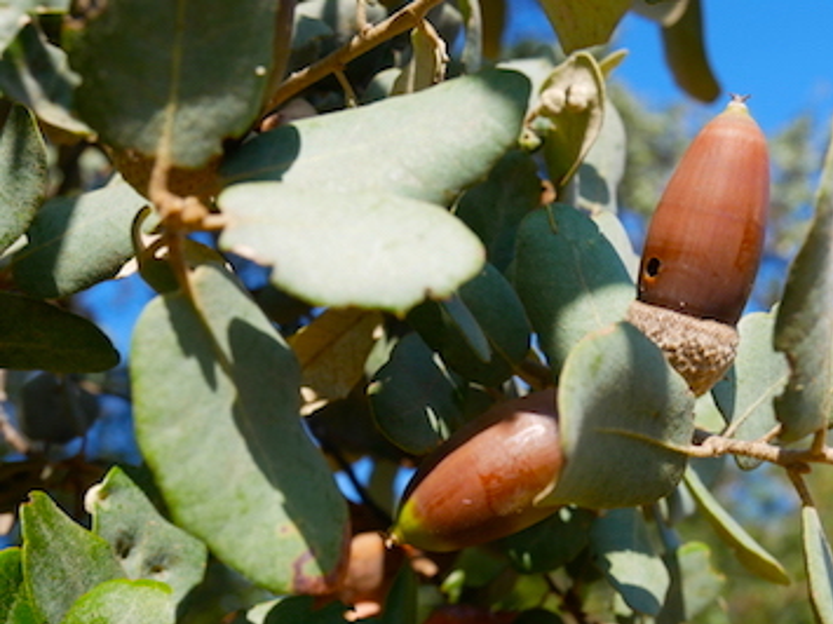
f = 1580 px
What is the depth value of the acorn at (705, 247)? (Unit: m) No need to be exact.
The estimated depth of the acorn at (705, 247) from the camera is 0.21 meters.

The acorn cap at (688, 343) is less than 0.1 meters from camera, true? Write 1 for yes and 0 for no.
0

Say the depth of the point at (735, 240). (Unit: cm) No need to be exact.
The distance between the lens and the point at (735, 240) is 21 centimeters.

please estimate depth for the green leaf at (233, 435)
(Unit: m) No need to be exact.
From the lens, the green leaf at (233, 435) is about 0.17 meters away.

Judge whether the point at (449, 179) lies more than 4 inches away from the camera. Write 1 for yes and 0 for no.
1

